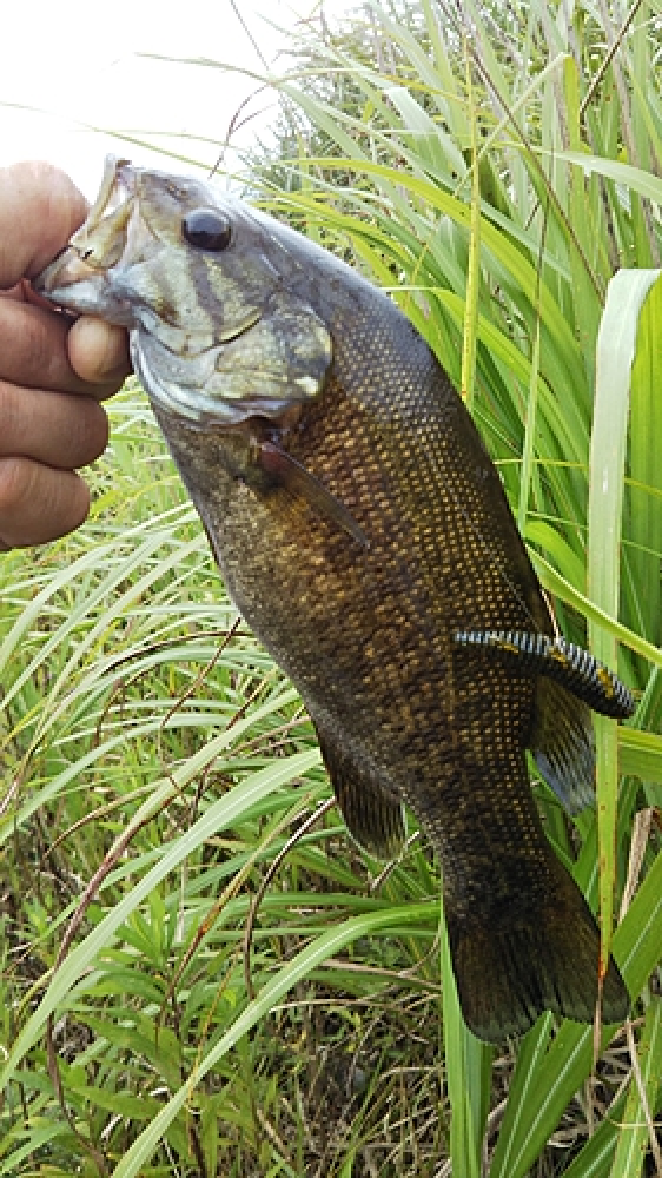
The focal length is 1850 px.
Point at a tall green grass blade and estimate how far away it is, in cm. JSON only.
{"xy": [608, 531], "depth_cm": 50.1}
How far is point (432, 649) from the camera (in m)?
0.547
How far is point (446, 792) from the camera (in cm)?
56.0
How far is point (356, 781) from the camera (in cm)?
58.0
